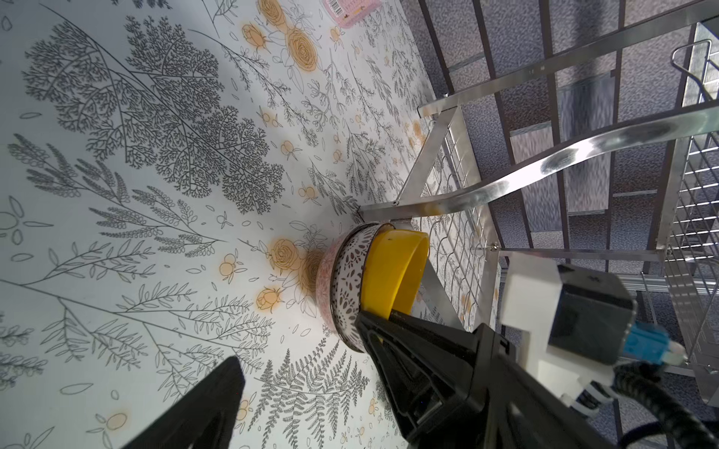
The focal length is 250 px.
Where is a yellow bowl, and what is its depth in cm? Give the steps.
Pixel: (395, 262)
Endpoints: (381, 316), (404, 229)
Size in pixels = √((404 - 381)² + (316 - 229)²) = 90 px
Physical size ≈ 6.8 cm
Depth = focal length × physical size / size in pixels = 250 × 6.8 / 90 = 18.9 cm
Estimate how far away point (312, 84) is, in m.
0.279
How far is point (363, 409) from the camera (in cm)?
31.3
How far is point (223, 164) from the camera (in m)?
0.202
